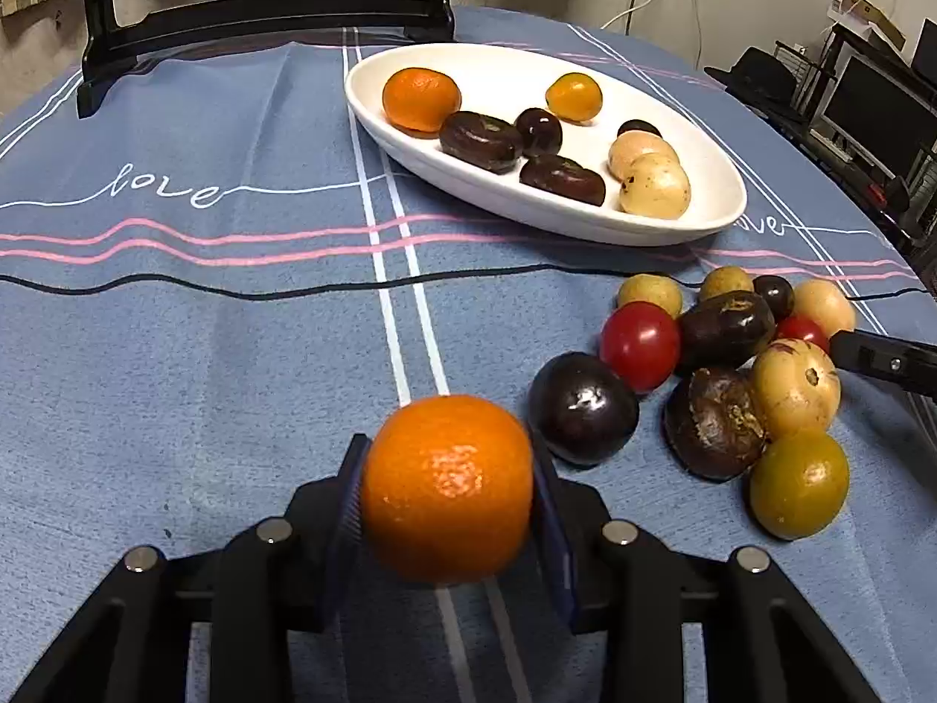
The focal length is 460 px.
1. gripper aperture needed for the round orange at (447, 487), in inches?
roughly 1.5 inches
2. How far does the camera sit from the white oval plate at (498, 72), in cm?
roughly 32.4 centimetres
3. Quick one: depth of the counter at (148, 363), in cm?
roughly 13.5 centimetres
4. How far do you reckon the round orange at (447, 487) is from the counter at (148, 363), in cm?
roughly 11.5 centimetres
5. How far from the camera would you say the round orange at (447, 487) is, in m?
roughly 0.089 metres
